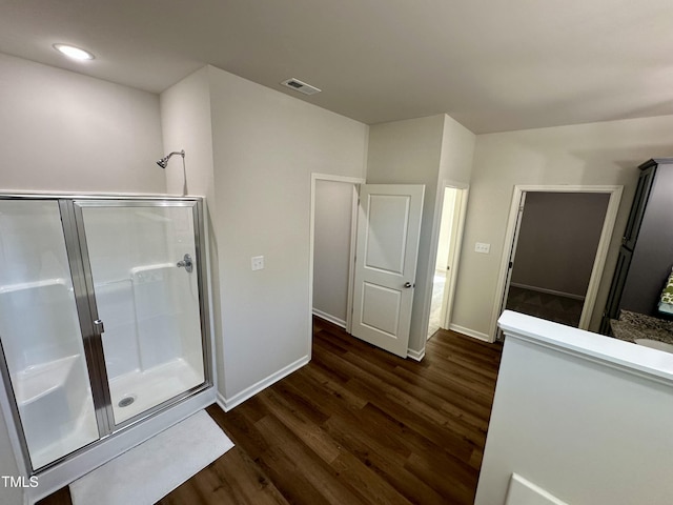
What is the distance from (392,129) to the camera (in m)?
2.94

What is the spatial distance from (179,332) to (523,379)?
2887 mm

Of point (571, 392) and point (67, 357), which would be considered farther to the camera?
point (67, 357)

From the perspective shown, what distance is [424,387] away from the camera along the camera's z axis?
2.67m

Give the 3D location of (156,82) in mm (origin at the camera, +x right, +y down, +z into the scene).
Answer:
(-1489, -1402, 2205)

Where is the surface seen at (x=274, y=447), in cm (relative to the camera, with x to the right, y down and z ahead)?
(-45, 144, 197)

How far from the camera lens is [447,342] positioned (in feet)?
11.6

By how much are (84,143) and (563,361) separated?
3.39 m

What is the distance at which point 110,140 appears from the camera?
7.52 feet

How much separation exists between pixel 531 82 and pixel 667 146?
1.72m

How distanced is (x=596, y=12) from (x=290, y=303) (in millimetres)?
2703

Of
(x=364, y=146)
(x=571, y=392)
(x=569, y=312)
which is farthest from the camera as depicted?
(x=569, y=312)

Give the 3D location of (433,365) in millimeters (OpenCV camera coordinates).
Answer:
(1105, 1284, 3033)

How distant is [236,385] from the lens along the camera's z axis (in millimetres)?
2348

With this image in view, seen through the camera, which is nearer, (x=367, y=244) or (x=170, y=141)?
(x=170, y=141)

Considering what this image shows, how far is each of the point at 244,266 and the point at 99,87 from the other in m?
1.87

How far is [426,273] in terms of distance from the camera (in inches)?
114

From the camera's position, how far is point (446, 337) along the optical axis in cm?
367

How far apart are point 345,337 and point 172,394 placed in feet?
6.55

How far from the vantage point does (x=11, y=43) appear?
1.62m

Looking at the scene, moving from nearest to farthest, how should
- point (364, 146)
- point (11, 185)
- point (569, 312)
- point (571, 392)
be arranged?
point (571, 392) < point (11, 185) < point (364, 146) < point (569, 312)

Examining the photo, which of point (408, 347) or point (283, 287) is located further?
point (408, 347)

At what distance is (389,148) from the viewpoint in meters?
3.00
